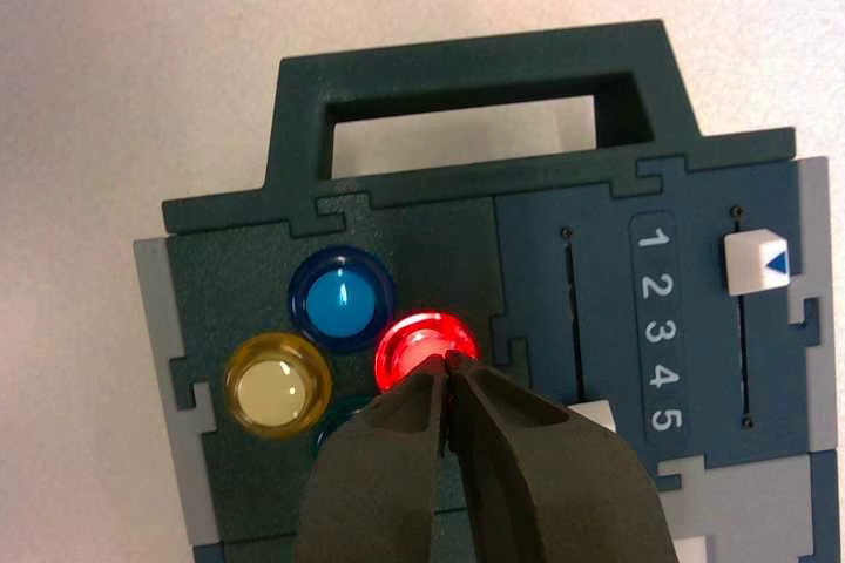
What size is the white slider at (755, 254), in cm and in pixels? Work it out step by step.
True size ≈ 1.9 cm
Edges: (753, 229), (760, 291)
Size in the image = sqrt((760 - 753)^2 + (291 - 229)^2) = 62 px
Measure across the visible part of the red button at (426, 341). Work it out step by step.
True size ≈ 3.1 cm
Edges: (374, 361), (467, 327)
Size in the image = sqrt((467 - 374)^2 + (361 - 327)^2) = 99 px
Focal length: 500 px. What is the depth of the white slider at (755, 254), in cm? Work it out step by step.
Distance = focal length * true size / size in the image = 500 * 1.9 / 62 = 15.3 cm
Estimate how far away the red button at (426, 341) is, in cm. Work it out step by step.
Distance = focal length * true size / size in the image = 500 * 3.1 / 99 = 15.7 cm
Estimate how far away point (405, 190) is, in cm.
15.3
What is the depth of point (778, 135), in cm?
15.9
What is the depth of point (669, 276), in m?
0.161
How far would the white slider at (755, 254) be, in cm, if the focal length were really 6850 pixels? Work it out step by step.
Distance = focal length * true size / size in the image = 6850 * 1.9 / 62 = 209.9 cm
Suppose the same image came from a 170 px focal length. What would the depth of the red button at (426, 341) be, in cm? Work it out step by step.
Distance = focal length * true size / size in the image = 170 * 3.1 / 99 = 5.3 cm
